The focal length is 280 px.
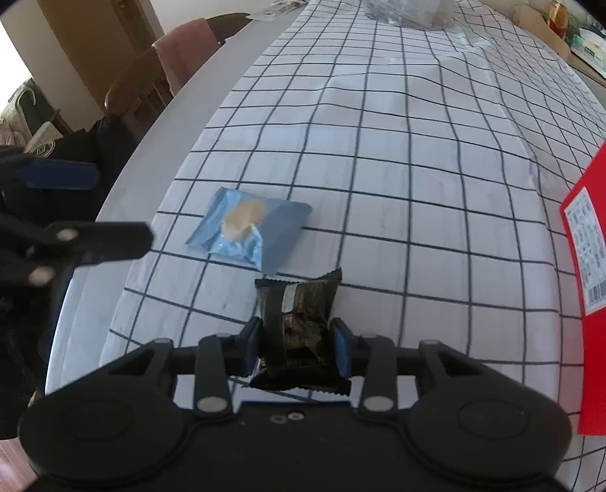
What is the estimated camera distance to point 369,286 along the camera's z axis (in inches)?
7.17

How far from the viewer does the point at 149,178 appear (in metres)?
0.27

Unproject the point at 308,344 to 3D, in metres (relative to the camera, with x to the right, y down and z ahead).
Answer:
(0.005, 0.039, 0.122)

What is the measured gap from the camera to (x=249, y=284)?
7.70 inches

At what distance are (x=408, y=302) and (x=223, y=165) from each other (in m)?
0.20

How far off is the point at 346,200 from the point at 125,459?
0.689 ft

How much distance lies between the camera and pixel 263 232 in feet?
0.62

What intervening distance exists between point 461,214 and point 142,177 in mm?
317

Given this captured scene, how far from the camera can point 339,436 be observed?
4.8 cm

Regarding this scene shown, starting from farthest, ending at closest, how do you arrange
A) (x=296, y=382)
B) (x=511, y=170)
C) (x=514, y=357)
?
(x=511, y=170)
(x=514, y=357)
(x=296, y=382)

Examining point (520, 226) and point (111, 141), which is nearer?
point (520, 226)

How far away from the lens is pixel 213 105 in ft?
1.02

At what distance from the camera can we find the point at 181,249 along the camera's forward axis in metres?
0.22

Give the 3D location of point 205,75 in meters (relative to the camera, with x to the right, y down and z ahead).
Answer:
(-0.149, -0.293, 0.367)

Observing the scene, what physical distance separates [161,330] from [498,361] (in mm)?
240

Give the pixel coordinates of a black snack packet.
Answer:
(299, 314)

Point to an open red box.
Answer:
(590, 264)

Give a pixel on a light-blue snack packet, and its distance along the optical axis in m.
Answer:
(246, 231), 0.194 m

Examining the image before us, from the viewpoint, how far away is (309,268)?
19.4 cm

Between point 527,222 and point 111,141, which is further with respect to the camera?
point 111,141
